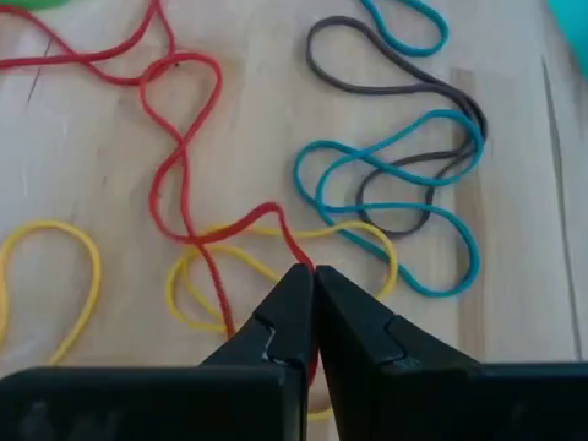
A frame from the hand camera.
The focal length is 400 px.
estimated depth of point (462, 141) = 6 inches.
farther-by point (300, 131) vs point (22, 246) = 1 inch.
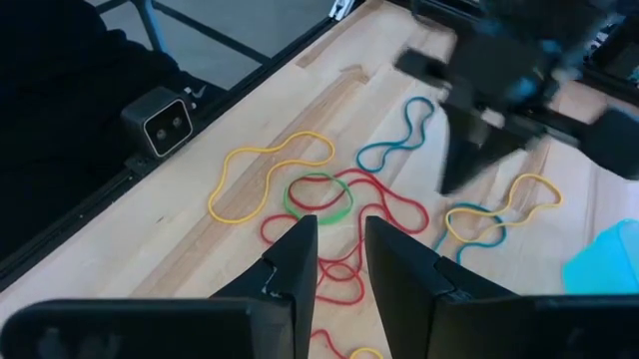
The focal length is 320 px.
estimated depth of point (495, 238) = 12 inches.
farther-by point (110, 57) vs point (195, 216) = 12 inches.
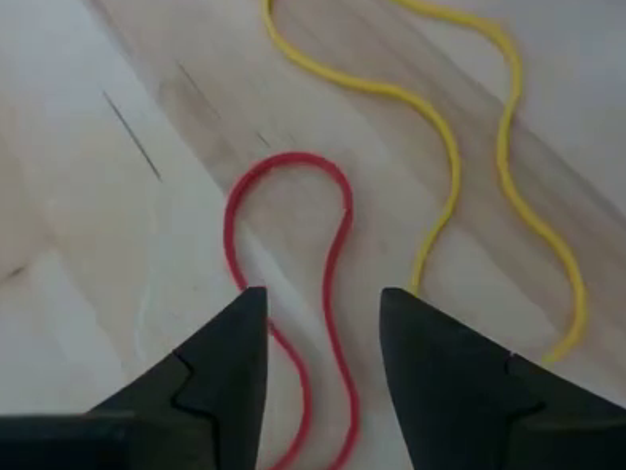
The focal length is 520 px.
estimated depth of point (349, 271) = 5 inches.
farther-by point (419, 7) vs point (222, 469) = 4 inches.
